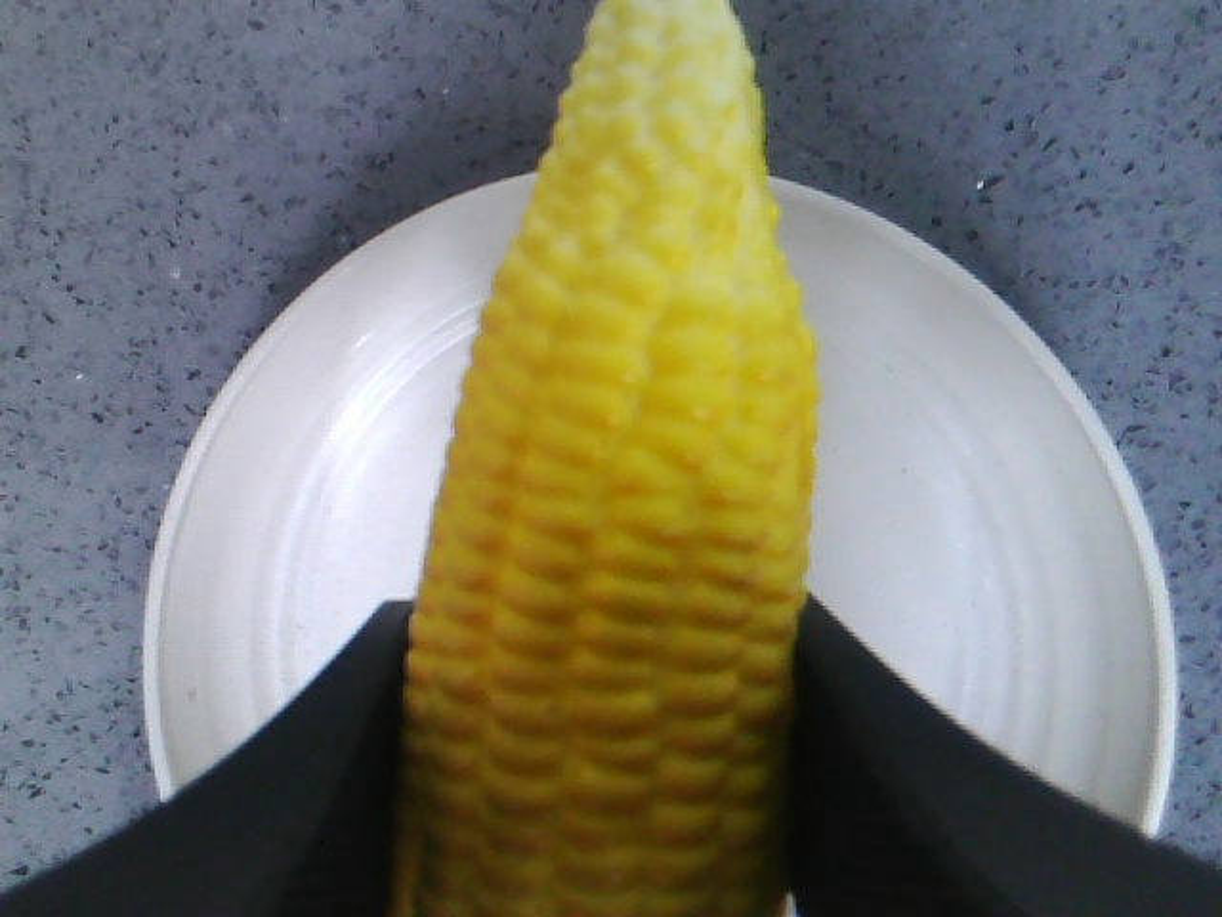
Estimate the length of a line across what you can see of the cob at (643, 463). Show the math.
True size ~ 3.8 cm
Edge pixels: (449, 449), (811, 476)
Size in the image = sqrt((811 - 449)**2 + (476 - 449)**2) = 363 px
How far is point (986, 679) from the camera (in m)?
0.188
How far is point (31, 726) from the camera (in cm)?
22.3
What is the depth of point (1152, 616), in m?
0.172
